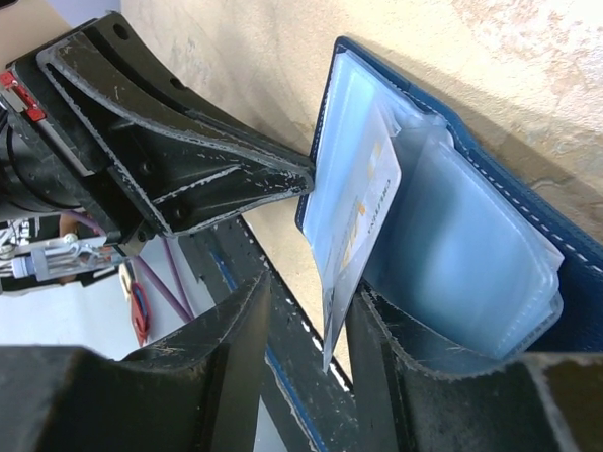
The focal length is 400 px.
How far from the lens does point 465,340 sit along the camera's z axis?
11.9 cm

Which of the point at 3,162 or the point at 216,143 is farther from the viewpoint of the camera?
the point at 3,162

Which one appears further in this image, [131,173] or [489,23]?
[131,173]

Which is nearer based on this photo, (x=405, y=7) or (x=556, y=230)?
(x=556, y=230)

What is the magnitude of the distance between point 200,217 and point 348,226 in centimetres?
9.1

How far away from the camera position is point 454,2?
0.126 meters

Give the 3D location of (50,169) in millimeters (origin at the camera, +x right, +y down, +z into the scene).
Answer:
(-111, -25, 177)

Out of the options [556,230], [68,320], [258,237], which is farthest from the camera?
[68,320]

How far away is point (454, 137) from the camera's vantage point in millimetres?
125

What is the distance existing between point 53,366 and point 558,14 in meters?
0.130

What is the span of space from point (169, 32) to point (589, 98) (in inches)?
14.30

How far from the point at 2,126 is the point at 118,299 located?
2.840m

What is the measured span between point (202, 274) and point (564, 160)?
13.22 inches

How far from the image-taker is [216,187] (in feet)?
0.662

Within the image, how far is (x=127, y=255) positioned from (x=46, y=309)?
292.3cm

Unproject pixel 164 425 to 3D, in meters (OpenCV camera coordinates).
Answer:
(-0.018, 0.026, 0.051)

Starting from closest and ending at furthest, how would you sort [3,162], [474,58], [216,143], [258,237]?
[474,58] → [216,143] → [3,162] → [258,237]

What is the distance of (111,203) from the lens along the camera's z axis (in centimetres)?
19.5

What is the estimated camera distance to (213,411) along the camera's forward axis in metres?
0.064

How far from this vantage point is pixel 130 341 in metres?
2.589

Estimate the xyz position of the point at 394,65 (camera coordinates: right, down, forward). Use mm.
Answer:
(35, -61, 151)

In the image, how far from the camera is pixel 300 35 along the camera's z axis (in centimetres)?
19.8

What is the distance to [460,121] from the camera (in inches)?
5.05
